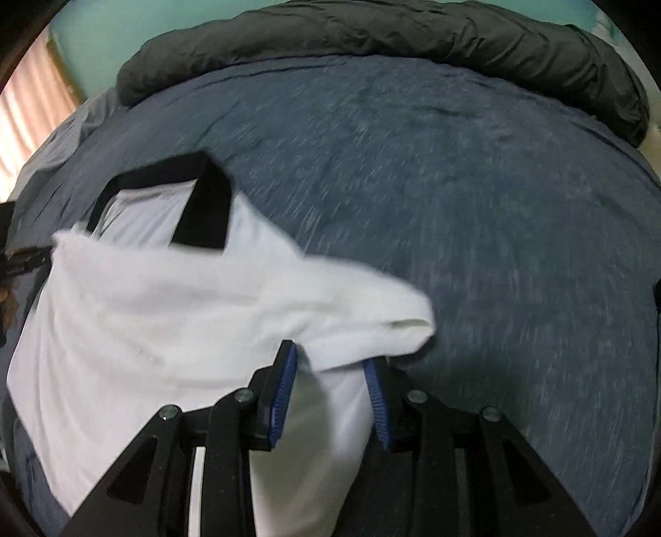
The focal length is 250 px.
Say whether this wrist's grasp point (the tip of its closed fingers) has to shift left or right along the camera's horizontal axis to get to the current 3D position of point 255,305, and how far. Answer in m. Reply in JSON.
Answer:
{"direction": "left", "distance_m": 0.044}

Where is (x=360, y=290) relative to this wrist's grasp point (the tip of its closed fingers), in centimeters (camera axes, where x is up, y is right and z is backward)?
(3.3, 1.4, -0.2)

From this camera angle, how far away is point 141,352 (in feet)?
0.435

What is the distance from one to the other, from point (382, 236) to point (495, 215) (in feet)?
0.328

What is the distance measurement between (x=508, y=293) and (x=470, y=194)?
0.298 ft

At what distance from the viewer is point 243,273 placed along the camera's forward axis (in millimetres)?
151

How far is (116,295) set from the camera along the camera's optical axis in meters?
0.149

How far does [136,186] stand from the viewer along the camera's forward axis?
0.710 ft

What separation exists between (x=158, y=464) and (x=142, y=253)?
18.2 centimetres

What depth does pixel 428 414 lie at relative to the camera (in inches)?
2.80

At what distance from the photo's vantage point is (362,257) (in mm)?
157

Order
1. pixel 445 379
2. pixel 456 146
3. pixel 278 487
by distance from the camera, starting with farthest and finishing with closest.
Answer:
pixel 456 146 > pixel 445 379 > pixel 278 487

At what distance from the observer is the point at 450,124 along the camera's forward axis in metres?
0.238

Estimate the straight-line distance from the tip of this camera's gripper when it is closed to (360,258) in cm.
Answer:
6.1

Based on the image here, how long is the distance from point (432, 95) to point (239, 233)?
349mm

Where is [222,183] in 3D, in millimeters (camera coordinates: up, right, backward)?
(84, -91, -188)

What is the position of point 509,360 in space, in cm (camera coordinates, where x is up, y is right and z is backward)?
(-4.5, 10.4, -11.7)

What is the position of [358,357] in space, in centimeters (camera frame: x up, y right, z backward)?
(-3.4, 1.3, -11.5)

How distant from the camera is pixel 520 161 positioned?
0.198 m

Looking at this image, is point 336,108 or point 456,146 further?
point 336,108

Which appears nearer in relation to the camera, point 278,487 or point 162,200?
point 278,487

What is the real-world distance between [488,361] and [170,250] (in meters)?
0.228

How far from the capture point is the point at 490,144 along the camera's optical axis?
21.5cm

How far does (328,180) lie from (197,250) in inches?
4.62

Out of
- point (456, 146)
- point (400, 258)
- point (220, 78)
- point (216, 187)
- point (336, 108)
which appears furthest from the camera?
point (220, 78)

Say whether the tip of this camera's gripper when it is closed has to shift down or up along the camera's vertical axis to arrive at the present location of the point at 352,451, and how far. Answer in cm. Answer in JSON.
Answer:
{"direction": "down", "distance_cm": 4.5}

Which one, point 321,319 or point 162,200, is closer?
point 321,319
